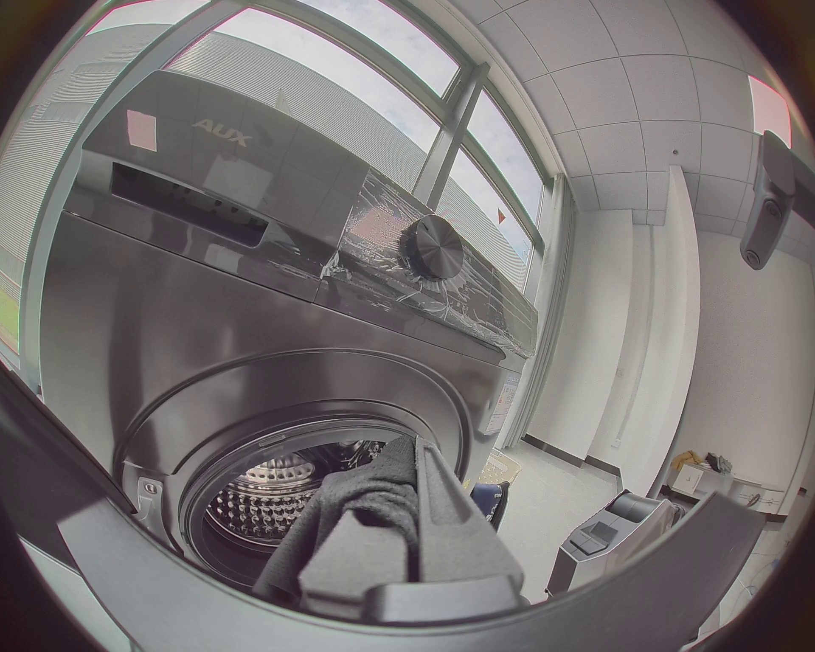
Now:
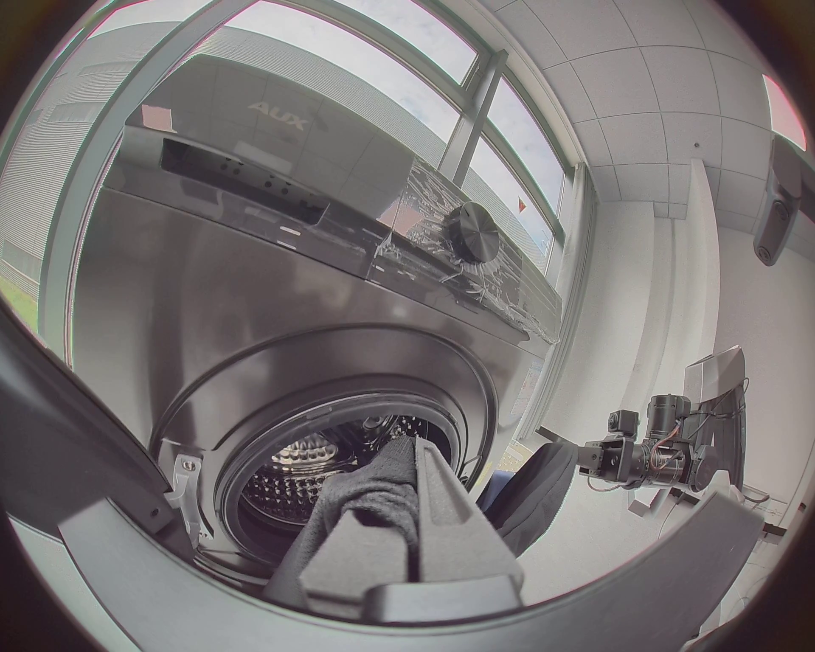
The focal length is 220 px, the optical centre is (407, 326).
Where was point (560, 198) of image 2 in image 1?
[540, 208]
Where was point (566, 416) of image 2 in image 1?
[551, 423]
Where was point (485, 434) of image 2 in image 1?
[461, 453]
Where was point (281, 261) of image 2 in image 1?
[222, 285]
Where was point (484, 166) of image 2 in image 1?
[464, 178]
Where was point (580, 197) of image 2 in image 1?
[559, 207]
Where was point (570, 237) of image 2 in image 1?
[549, 246]
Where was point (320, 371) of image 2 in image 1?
[271, 397]
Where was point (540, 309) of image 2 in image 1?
[513, 323]
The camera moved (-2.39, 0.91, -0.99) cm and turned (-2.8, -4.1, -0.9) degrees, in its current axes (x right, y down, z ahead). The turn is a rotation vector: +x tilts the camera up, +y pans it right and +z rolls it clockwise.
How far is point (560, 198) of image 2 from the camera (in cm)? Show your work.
Same point in image 1: (540, 208)
Lens distortion: too large to triangulate
Estimated depth ≈ 177.8 cm
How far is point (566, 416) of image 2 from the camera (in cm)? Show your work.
Same point in image 1: (551, 423)
Lens distortion: too large to triangulate
Estimated depth ≈ 183.7 cm
